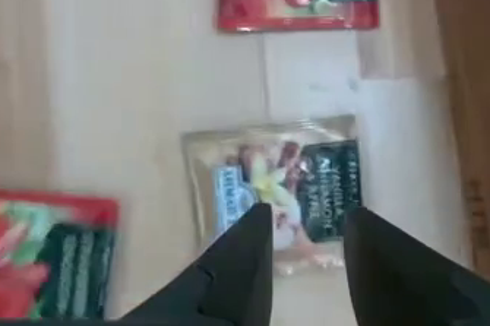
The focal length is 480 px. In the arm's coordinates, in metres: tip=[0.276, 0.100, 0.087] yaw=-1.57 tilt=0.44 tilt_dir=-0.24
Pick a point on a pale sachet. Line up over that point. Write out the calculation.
Pale sachet: pixel (274, 180)
Going straight down, the gripper lands at: (264, 196)
Gap right in the image: about 0.005 m
Gap up in the image: about 0.007 m
Image right, in the arm's axes = (cos(yaw), sin(yaw)) = (cos(-1.57), sin(-1.57)) = (0.001, -1.000)
Image up, in the arm's axes = (-sin(yaw), cos(yaw)) = (1.000, 0.001)
Move = gap right * image right + gap up * image up = 0.005 * (0.001, -1.000) + 0.007 * (1.000, 0.001) = (0.007, -0.005) m
Goal = tip + move = (0.276, 0.100) + (0.007, -0.005) = (0.283, 0.095) m
Length of the move = sqrt(0.007^2 + (-0.005)^2) = 0.009 m
Lined up before moving (within 0.02 m)? 0.009 < 0.02, so yes
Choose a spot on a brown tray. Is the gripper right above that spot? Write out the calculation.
Brown tray: pixel (473, 91)
Going straight down, the gripper lands at: (264, 196)
Gap right in the image: about 0.090 m
Gap up in the image: about 0.045 m
Image right, in the arm's axes = (cos(yaw), sin(yaw)) = (cos(-1.57), sin(-1.57)) = (0.001, -1.000)
Image up, in the arm's axes = (-sin(yaw), cos(yaw)) = (1.000, 0.001)
Move = gap right * image right + gap up * image up = 0.090 * (0.001, -1.000) + 0.045 * (1.000, 0.001) = (0.045, -0.090) m
Goal = tip + move = (0.276, 0.100) + (0.045, -0.090) = (0.321, 0.010) m
Length of the move = sqrt(0.045^2 + (-0.090)^2) = 0.101 m
Lined up (within 0.02 m)? 0.101 >= 0.02, so no
